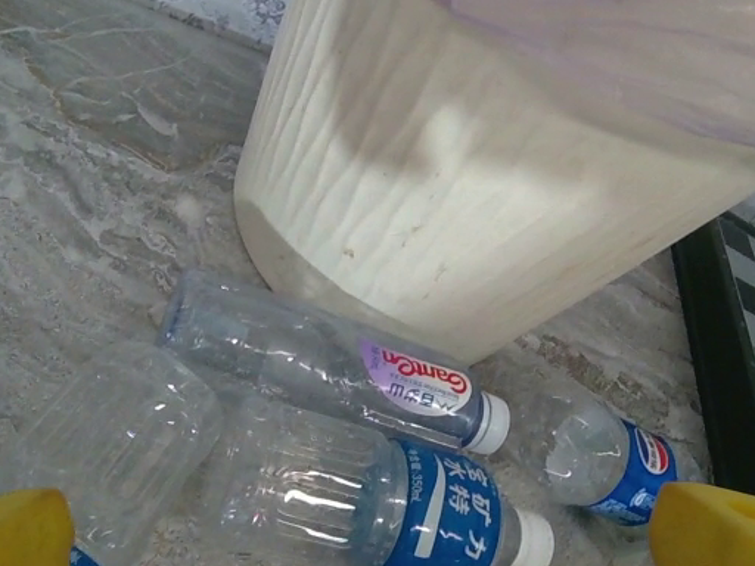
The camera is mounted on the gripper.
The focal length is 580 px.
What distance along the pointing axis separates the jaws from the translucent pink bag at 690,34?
Approx. 9.2 cm.
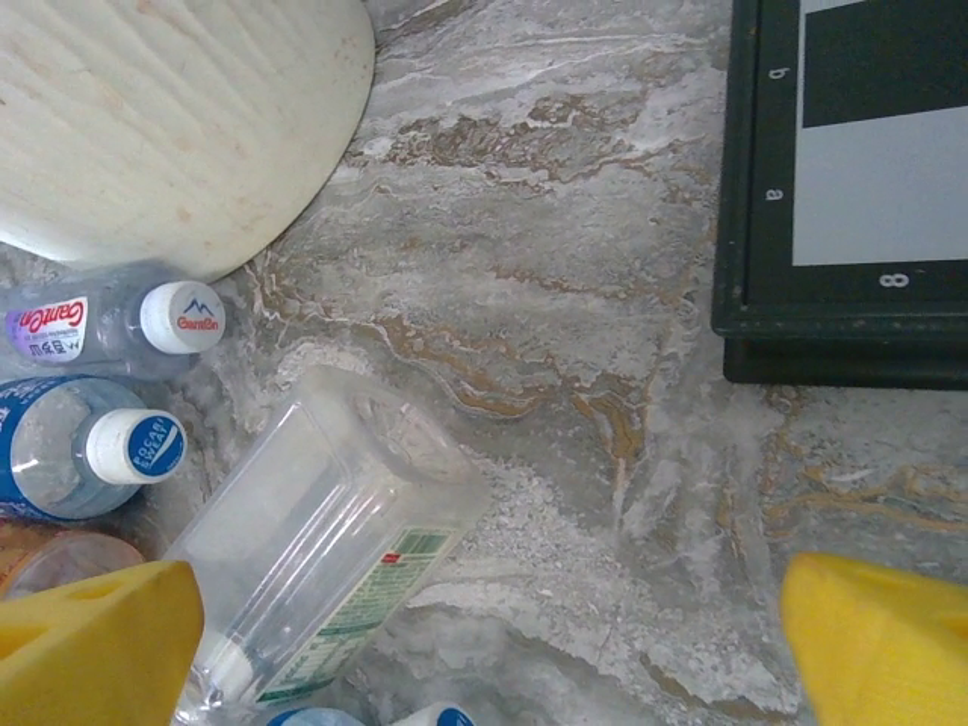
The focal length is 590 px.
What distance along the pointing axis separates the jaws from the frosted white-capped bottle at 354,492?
Approx. 5.7 cm.
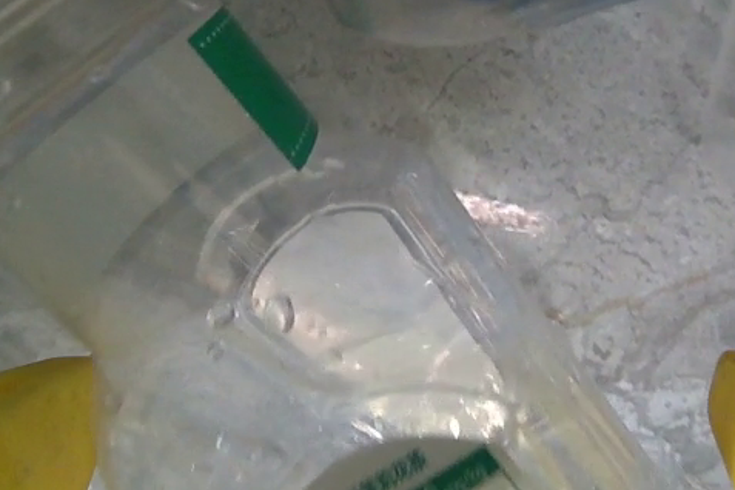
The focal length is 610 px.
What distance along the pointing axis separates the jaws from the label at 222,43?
Approx. 2.3 cm.
